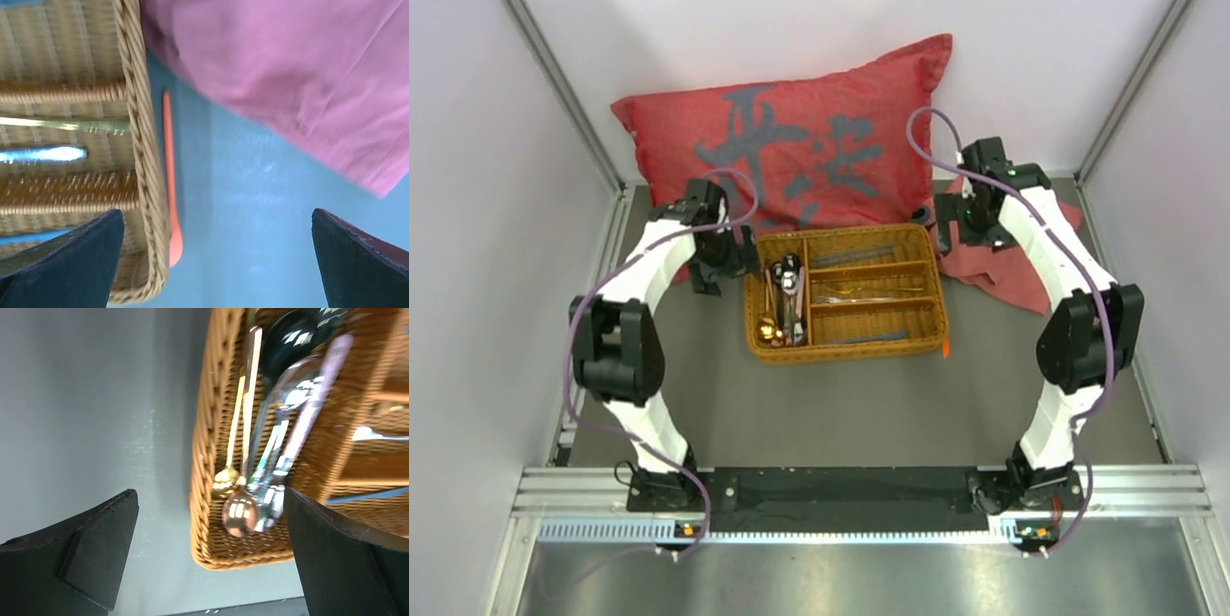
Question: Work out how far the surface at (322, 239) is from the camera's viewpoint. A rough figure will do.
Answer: Roughly 5 in.

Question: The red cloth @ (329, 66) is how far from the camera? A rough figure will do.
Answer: Roughly 10 in.

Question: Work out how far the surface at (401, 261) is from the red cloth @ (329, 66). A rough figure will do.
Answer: Roughly 8 in.

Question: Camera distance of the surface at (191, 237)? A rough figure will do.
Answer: Roughly 13 in.

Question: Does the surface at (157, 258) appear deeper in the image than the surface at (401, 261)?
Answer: Yep.

